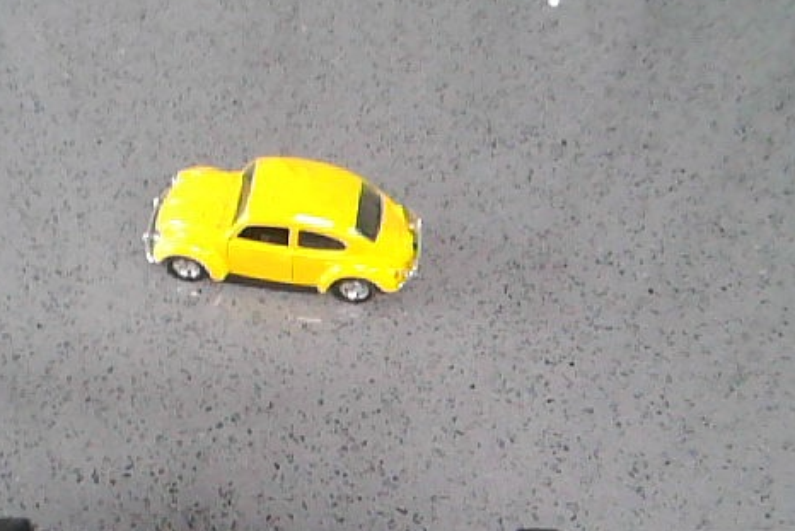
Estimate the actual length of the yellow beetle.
4.3 in
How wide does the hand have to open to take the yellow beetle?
1.9 in
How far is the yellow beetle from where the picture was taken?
12.6 in
